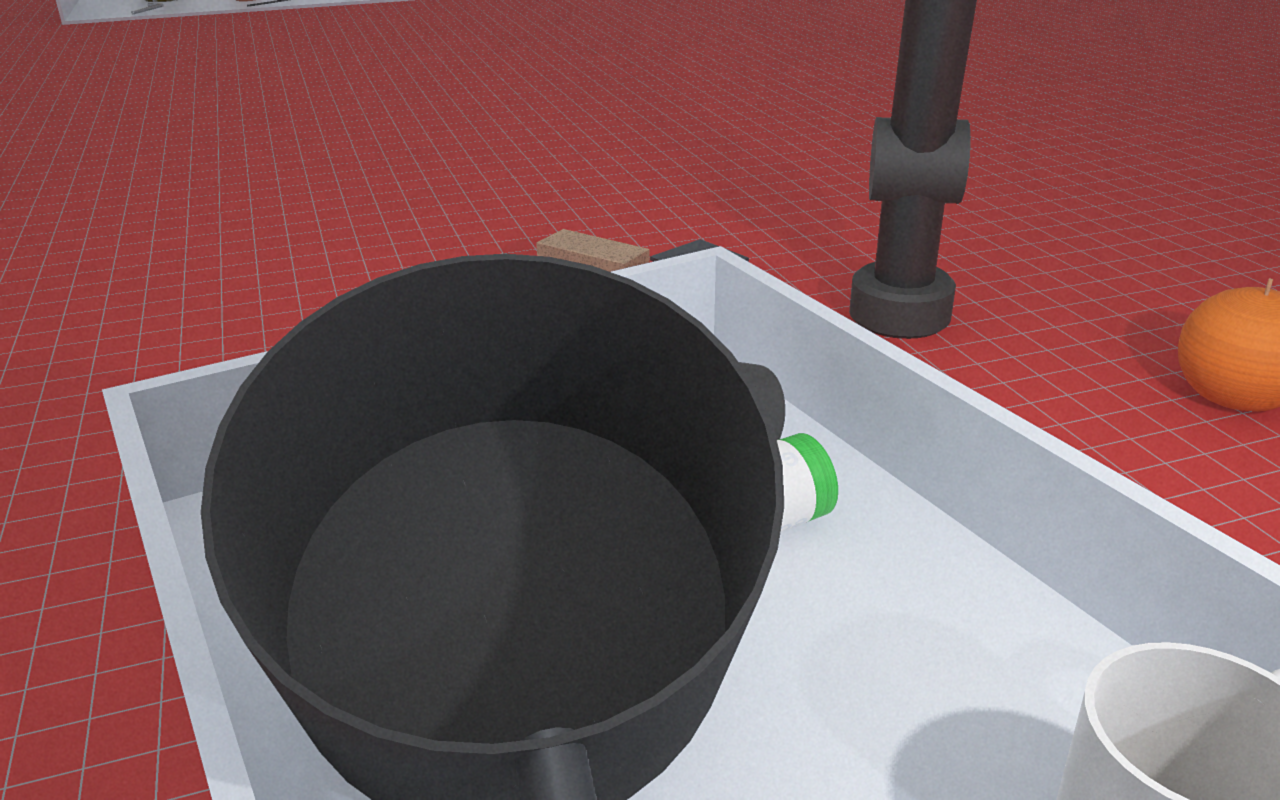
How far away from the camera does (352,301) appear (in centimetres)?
41.4

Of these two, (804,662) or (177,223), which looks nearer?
(804,662)

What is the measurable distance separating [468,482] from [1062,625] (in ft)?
0.953

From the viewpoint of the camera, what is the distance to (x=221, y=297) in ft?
2.846

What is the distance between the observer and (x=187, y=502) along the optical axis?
610mm

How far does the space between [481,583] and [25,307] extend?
595 mm

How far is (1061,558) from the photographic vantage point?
1.717 feet

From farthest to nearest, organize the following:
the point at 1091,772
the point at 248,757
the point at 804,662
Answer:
1. the point at 804,662
2. the point at 248,757
3. the point at 1091,772

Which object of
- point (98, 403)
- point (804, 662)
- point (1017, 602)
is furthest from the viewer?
point (98, 403)

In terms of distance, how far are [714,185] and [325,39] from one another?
989 mm

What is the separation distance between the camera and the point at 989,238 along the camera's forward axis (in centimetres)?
95.7

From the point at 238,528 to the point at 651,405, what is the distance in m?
0.179

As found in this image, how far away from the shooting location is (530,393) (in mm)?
500

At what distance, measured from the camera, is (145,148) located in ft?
4.070

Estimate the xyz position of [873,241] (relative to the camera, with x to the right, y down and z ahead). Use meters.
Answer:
(0.209, -0.142, 0.955)

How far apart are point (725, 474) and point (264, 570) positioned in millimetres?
189

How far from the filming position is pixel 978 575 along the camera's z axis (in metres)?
0.544

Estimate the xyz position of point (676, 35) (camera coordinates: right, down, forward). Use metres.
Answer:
(0.061, -0.604, 1.771)

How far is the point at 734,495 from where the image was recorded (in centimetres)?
44.0

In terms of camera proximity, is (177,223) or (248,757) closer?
(248,757)

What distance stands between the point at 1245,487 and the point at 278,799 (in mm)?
538

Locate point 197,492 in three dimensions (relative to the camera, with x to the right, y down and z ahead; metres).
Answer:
(-0.256, 0.054, 0.618)

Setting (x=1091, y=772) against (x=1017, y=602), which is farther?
(x=1017, y=602)
